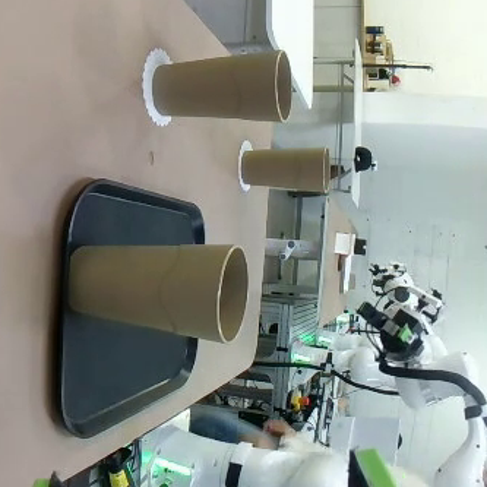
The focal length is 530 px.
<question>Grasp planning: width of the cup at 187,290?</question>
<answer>7.1 cm.</answer>
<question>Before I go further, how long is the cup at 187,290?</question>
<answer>16.6 cm.</answer>
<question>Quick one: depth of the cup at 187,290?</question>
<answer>42.8 cm.</answer>
